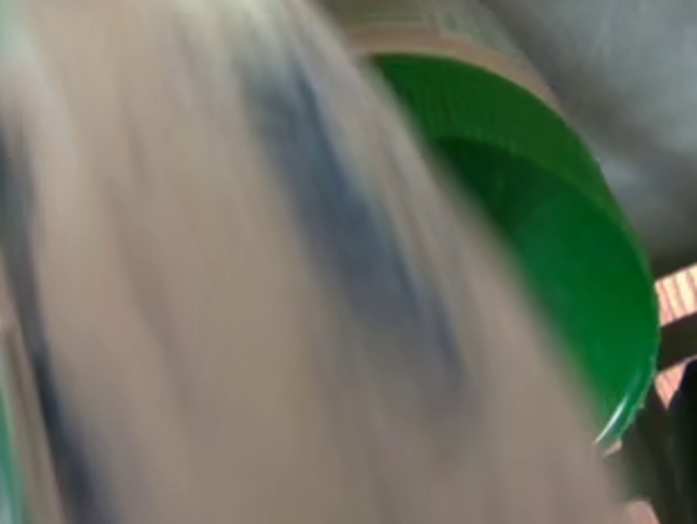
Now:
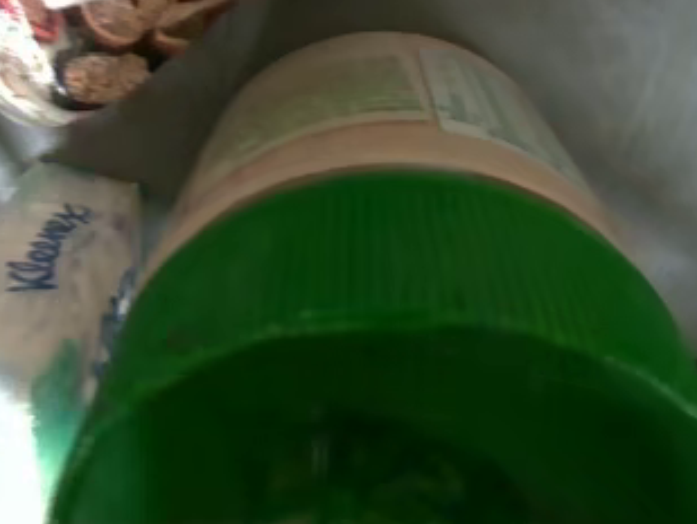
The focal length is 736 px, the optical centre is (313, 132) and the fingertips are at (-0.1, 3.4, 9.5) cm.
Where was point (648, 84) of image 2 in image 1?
[604, 21]
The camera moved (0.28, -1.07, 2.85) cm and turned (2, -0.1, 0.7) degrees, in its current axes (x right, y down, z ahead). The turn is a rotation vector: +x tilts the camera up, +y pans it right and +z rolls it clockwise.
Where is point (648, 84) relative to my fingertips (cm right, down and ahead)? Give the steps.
In image 1: (604, 21)
Lens distortion: small
Corrected for the turn = (604, 21) rotated by (-2, 0.1, -0.7) degrees = (603, 44)
Disparity in x = 603 − 648 = -45 px
Pixels from centre = 603 − 313 = 290 px
Depth = (focal length × move right − pixels from centre × move ahead) ÷ disparity = (736 × 0.28 − 290 × 2.85) ÷ (-45) = (206.08 − 826.5) ÷ (-45) = -620.42 ÷ (-45) = 13.8 cm
Right of the camera = (x − centre x) × depth ÷ focal length = (648 − 313) × 13.8 ÷ 736 = 6.3 cm
Down from the camera = (y − centre y) × depth ÷ focal length = (84 − 132) × 13.8 ÷ 736 = -0.9 cm
Offset = (right, down, depth) − fingertips = (6.3, -0.9, 13.8) − (-0.1, 3.4, 9.5) = (6.4, -4.3, 4.3) cm
Between the fingers? no
